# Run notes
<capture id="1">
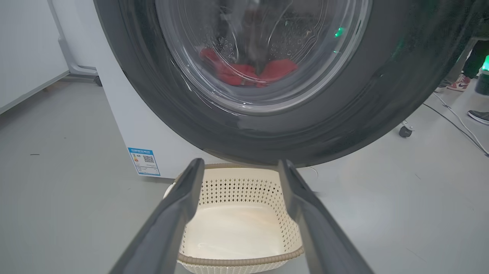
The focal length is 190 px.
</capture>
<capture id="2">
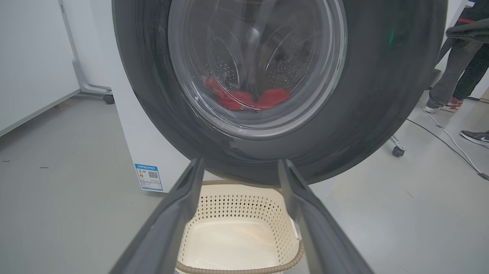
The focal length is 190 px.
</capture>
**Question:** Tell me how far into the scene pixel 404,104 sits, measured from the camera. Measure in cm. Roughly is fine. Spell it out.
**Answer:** twenty-five centimetres

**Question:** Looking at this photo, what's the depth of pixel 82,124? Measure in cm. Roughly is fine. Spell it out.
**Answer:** eighty-seven centimetres

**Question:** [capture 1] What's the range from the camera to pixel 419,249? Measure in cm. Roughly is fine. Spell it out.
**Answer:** forty-nine centimetres

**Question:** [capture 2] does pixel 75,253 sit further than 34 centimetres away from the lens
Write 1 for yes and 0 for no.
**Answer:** 1

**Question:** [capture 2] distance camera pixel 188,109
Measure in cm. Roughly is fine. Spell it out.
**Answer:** thirty-nine centimetres

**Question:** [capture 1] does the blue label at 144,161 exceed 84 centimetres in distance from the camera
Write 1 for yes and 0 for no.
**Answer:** 0

